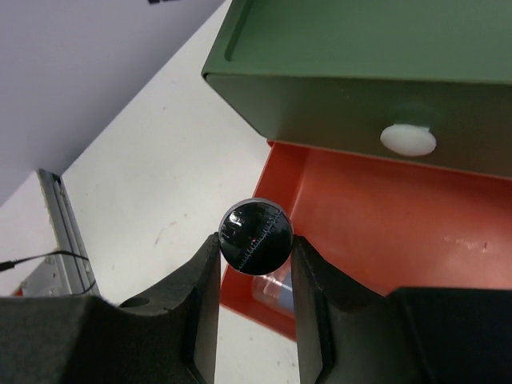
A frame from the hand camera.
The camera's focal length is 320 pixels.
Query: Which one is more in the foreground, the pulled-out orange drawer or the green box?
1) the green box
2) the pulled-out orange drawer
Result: 1
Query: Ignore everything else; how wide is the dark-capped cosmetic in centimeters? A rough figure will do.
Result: 3 centimetres
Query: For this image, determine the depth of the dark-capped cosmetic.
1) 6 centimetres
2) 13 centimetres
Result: 2
